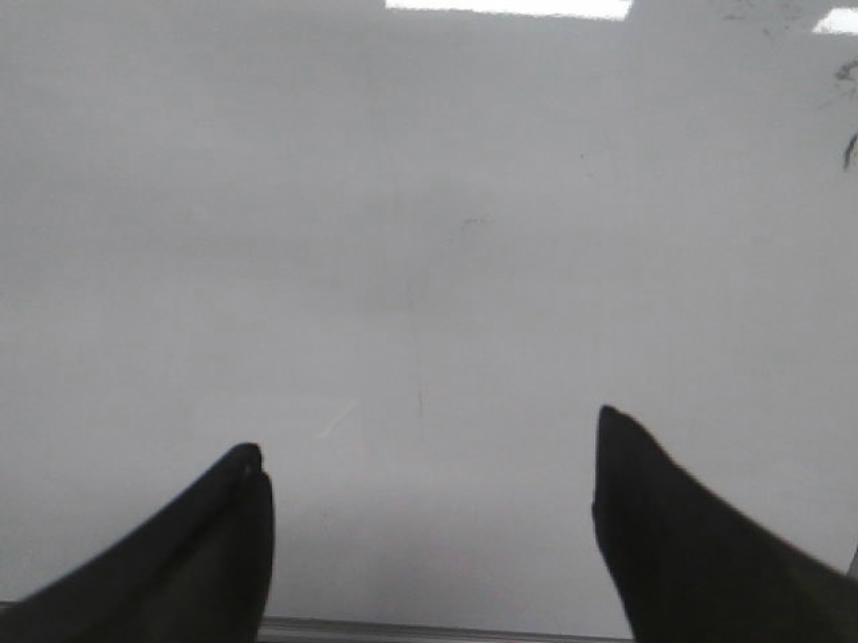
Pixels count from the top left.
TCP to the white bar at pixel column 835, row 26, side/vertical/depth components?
right by 15.6 cm; up by 8.2 cm; forward by 18.5 cm
